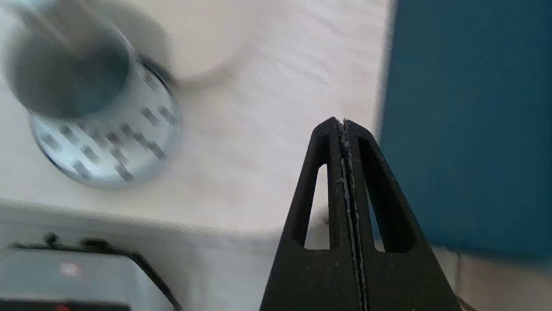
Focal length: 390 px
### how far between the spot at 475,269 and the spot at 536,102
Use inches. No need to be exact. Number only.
21

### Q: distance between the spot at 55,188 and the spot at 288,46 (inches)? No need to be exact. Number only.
11

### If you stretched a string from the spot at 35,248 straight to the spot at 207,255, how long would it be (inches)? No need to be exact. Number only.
17

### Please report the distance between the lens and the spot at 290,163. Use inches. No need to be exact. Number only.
18

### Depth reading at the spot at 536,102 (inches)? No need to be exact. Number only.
36

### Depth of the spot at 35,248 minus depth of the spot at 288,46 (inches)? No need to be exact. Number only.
16

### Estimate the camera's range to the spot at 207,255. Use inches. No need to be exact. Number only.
46

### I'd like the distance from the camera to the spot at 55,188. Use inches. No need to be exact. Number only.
16

